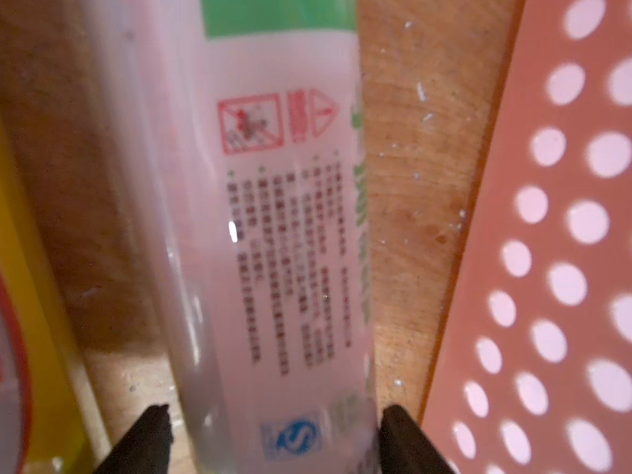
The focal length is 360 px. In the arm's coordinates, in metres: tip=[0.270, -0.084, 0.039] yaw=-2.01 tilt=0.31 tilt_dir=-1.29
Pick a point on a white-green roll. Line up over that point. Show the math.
White-green roll: pixel (278, 183)
Where the gripper would land: (267, 422)
Error right in the picture ≈ -0.003 m
Error up in the picture ≈ 0.063 m
Picture right, in the arm's axes = (cos(yaw), sin(yaw)) = (cos(-2.01), sin(-2.01)) = (-0.425, -0.905)
Picture up, in the arm's axes = (-sin(yaw), cos(yaw)) = (0.905, -0.425)
Move = error right × picture right + error up × picture up = -0.003 × (-0.425, -0.905) + 0.063 × (0.905, -0.425) = (0.058, -0.024) m
New position = tip + move = (0.270, -0.084) + (0.058, -0.024) = (0.328, -0.108) m
Length of the move = √(0.058² + (-0.024)²) = 0.063 m
Lined up before the move (within 0.02 m)? 0.063 ≥ 0.02, so no
